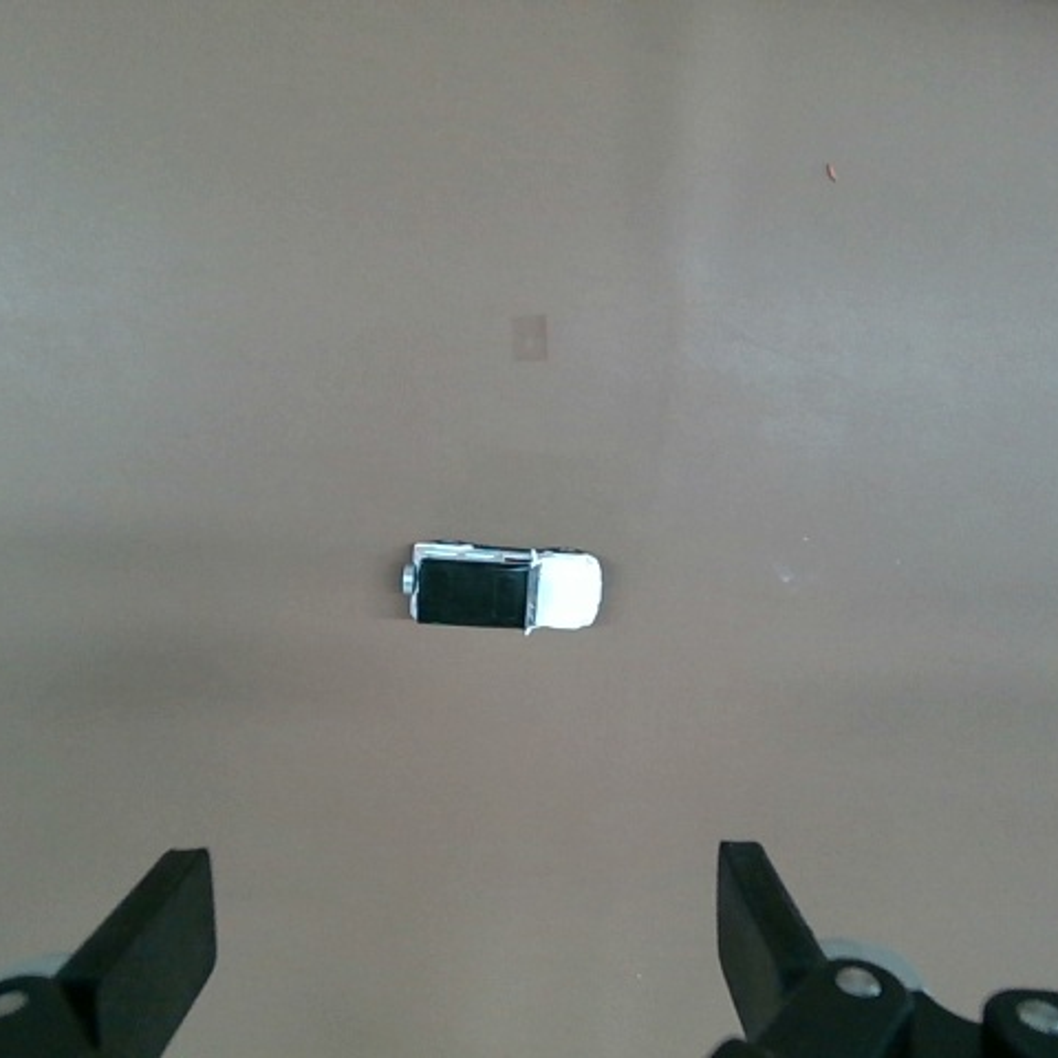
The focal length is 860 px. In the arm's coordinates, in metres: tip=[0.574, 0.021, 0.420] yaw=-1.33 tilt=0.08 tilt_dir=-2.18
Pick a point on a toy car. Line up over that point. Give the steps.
Toy car: pixel (477, 585)
Going straight down, the gripper lands at: (478, 538)
Gap right in the picture ≈ -0.002 m
Gap up in the picture ≈ -0.024 m
Picture right, in the arm's axes = (cos(yaw), sin(yaw)) = (cos(-1.33), sin(-1.33)) = (0.238, -0.971)
Picture up, in the arm's axes = (-sin(yaw), cos(yaw)) = (0.971, 0.238)
Move = gap right · picture right + gap up · picture up = -0.002 · (0.238, -0.971) + (-0.024) · (0.971, 0.238) = (-0.024, -0.004) m
New position = tip + move = (0.574, 0.021) + (-0.024, -0.004) = (0.550, 0.017) m
Distance to move = √((-0.024)² + (-0.004)²) = 0.024 m
Lined up already (within 0.02 m)? 0.024 ≥ 0.02, so no
